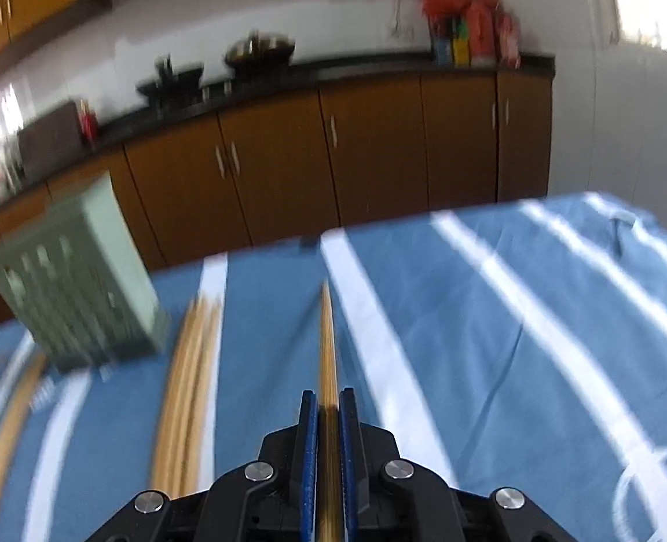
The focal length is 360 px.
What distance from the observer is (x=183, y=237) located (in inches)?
54.22

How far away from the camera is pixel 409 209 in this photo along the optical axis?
1.565m

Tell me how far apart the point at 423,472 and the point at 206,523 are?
5.0 centimetres

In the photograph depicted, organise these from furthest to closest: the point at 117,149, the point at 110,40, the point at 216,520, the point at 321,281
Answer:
the point at 110,40 → the point at 117,149 → the point at 321,281 → the point at 216,520

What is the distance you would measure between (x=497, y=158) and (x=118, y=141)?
1618mm

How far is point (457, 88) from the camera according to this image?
4.307 ft

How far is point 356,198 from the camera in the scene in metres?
1.482

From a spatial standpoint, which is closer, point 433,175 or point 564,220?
point 564,220

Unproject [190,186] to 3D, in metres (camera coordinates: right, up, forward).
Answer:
(-0.548, 0.336, 1.283)

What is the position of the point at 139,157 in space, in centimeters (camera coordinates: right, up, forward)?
(-72.5, 44.8, 117.0)

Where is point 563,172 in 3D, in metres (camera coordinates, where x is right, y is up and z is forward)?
(1.161, 0.532, 1.504)

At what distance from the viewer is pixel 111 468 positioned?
0.178m

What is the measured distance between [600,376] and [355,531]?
0.221 m

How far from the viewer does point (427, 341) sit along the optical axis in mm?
244

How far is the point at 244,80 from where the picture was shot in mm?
1359

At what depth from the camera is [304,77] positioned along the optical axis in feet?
4.372

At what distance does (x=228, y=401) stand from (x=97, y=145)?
1.431 m

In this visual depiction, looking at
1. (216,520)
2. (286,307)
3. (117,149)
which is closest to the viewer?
(216,520)

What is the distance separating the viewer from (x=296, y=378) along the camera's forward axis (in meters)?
0.233

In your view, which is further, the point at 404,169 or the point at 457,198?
the point at 457,198

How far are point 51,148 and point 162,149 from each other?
92.7 cm

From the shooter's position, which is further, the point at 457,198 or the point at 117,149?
the point at 457,198

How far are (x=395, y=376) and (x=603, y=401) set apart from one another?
0.145 meters
